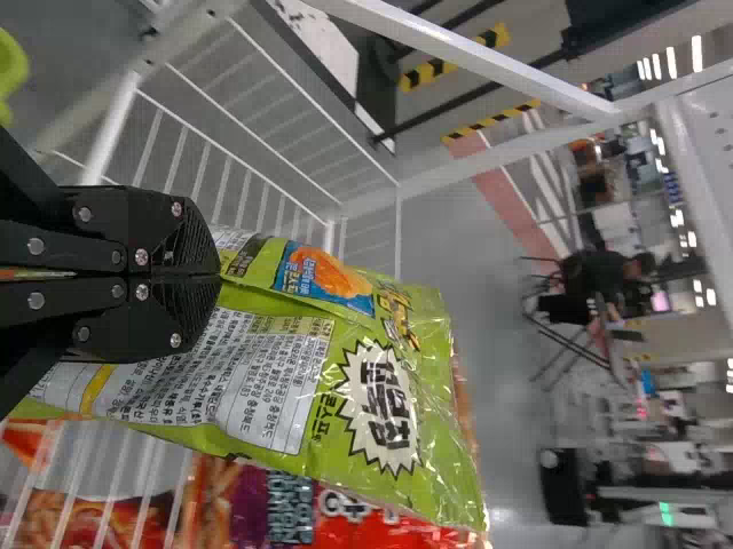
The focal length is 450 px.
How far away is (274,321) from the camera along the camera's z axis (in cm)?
17.4

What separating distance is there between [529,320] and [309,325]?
472.4 centimetres

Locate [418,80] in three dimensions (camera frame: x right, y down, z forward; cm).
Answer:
(33.6, -137.7, 322.5)

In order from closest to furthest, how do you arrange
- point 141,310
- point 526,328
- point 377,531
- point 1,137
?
1. point 1,137
2. point 141,310
3. point 377,531
4. point 526,328

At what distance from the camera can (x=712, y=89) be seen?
337mm

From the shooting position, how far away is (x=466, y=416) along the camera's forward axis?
355 mm

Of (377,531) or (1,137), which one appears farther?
(377,531)

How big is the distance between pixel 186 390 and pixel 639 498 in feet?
14.498

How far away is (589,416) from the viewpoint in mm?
4801

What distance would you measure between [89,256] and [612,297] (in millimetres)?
4498

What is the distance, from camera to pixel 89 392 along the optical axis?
15.3 centimetres

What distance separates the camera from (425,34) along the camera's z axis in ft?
1.031

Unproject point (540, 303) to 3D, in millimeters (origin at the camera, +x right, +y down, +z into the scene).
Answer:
(1679, 319, 4498)

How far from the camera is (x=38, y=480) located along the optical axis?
1.468ft

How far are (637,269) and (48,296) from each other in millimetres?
4559

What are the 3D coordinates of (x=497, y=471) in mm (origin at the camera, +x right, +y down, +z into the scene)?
(904, 1442, 3223)

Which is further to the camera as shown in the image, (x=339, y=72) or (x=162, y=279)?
(x=339, y=72)

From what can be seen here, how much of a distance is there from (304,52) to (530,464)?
352.0cm

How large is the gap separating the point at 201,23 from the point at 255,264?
22.7 cm

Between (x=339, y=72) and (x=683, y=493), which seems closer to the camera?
(x=339, y=72)

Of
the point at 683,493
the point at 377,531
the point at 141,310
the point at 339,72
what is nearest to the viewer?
the point at 141,310

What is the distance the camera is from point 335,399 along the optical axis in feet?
0.507

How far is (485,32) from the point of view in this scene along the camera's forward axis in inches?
108.24
